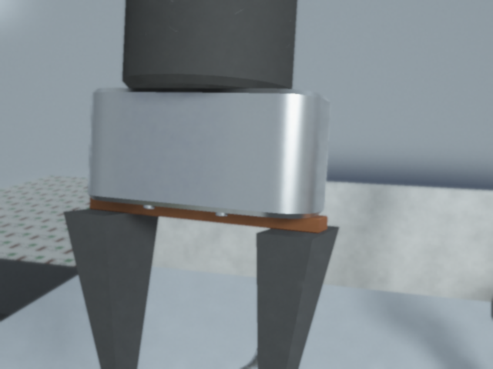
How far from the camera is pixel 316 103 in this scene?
0.21 metres

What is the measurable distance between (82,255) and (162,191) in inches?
2.05

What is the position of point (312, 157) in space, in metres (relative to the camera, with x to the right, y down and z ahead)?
(0.025, -0.010, 0.208)

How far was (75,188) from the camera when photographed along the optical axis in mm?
5499

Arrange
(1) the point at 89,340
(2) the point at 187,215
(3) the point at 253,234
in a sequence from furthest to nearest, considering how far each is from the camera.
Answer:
(3) the point at 253,234
(1) the point at 89,340
(2) the point at 187,215

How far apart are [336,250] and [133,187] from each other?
114.2cm

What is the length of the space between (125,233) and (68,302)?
0.84 meters

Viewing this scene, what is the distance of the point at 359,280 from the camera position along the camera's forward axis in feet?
4.34

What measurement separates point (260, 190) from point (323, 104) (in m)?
0.04

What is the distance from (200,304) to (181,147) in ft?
2.72

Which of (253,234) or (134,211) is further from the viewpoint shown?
(253,234)

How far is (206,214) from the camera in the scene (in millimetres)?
231

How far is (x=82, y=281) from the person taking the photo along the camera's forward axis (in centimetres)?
24.4

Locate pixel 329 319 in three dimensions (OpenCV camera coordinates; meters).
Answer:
(0.145, 0.236, 0.948)

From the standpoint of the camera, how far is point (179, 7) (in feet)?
0.66

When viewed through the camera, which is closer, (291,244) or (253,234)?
(291,244)

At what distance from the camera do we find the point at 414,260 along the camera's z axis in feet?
4.19

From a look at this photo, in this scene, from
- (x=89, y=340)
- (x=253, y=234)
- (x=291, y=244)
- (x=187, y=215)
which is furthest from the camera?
(x=253, y=234)

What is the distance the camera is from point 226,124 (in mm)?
210

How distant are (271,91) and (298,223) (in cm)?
5.3

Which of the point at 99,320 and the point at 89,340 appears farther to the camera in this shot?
the point at 89,340

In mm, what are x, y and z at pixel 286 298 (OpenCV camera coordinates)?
(15, 44, 207)

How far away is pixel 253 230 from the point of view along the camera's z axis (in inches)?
54.15
